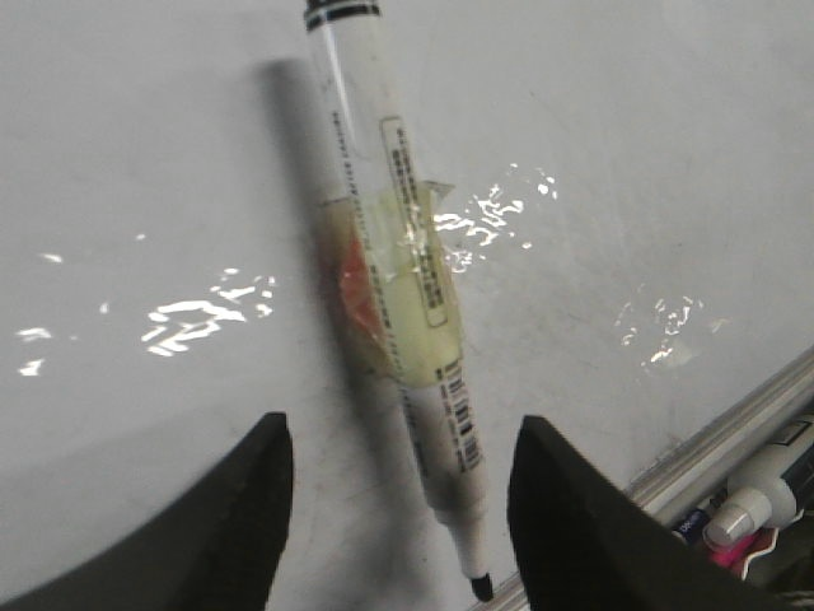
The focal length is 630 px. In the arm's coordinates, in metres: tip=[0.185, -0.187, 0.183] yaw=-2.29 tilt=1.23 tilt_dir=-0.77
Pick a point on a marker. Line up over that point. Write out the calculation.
Marker: at (394, 280)
Spot straight below the gripper: (360, 582)
Offset right in the picture ≈ -0.006 m (as if seen from straight overhead; perspective puts the point's pixel right of the landing spot)
Offset up in the picture ≈ 0.032 m
Picture right, in the arm's axes = (cos(yaw), sin(yaw)) = (cos(-2.29), sin(-2.29)) = (-0.659, -0.752)
Picture up, in the arm's axes = (-sin(yaw), cos(yaw)) = (0.752, -0.659)
Move = offset right × picture right + offset up × picture up = -0.006 × (-0.659, -0.752) + 0.032 × (0.752, -0.659) = (0.028, -0.017) m
New position = tip + move = (0.185, -0.187) + (0.028, -0.017) = (0.213, -0.204) m
Distance to move = √(0.028² + (-0.017)²) = 0.033 m
Lined up already (within 0.02 m)? 0.033 ≥ 0.02, so no
